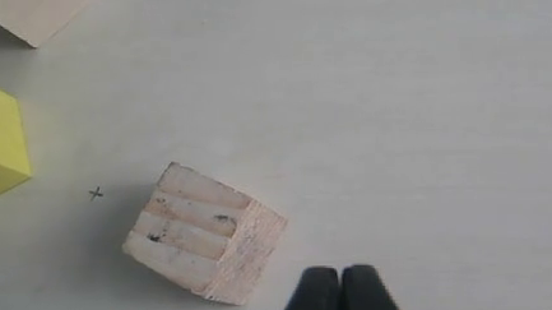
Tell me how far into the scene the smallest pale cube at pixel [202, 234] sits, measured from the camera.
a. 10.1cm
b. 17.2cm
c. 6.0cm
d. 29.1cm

d. 29.1cm

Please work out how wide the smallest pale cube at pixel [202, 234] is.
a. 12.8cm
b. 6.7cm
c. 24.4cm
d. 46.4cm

b. 6.7cm

